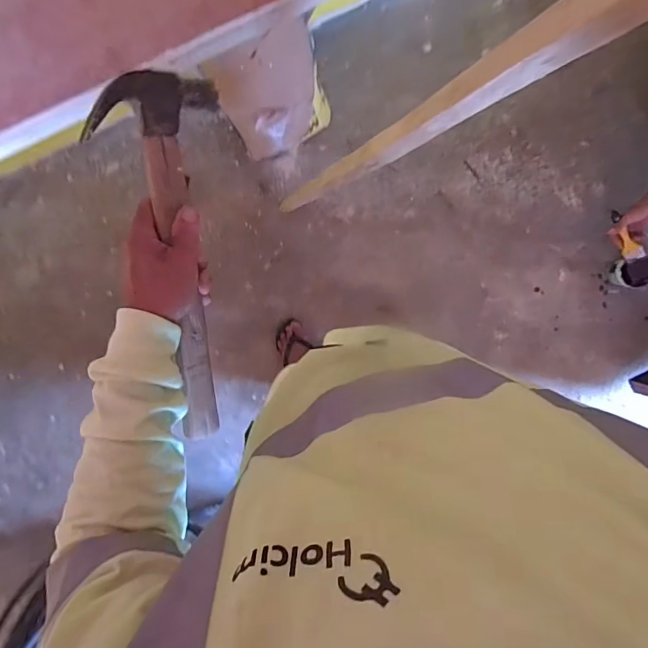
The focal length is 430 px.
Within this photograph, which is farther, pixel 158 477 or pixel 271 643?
pixel 158 477

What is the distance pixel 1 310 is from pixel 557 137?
70.33 inches

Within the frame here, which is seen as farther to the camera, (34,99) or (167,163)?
(34,99)

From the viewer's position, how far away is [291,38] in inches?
37.91

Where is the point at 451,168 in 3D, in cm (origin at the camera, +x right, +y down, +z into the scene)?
(37.8, -46.2, 130.9)

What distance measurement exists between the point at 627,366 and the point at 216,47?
1.430 m

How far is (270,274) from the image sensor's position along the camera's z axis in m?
1.326

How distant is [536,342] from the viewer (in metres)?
1.374

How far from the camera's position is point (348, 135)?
131.1 centimetres

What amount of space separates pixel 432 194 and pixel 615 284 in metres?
0.612

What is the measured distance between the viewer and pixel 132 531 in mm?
325

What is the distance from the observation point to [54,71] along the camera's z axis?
582 mm

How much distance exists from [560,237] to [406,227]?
0.462m

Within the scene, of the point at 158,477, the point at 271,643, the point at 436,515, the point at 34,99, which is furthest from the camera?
the point at 34,99

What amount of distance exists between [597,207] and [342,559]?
1.492 m

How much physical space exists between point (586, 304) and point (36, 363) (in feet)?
5.698

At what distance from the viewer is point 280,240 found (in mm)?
1329

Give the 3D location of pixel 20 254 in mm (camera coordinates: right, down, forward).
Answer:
(-952, -217, 1327)

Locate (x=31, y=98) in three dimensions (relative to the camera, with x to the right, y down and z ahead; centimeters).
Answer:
(-40.7, -31.4, 59.2)

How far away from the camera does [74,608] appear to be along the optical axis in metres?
0.255

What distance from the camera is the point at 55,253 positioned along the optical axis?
1348 millimetres

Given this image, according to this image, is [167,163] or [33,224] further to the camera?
[33,224]

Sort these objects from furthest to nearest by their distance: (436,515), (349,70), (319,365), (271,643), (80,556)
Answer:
(349,70) > (319,365) > (80,556) > (436,515) > (271,643)
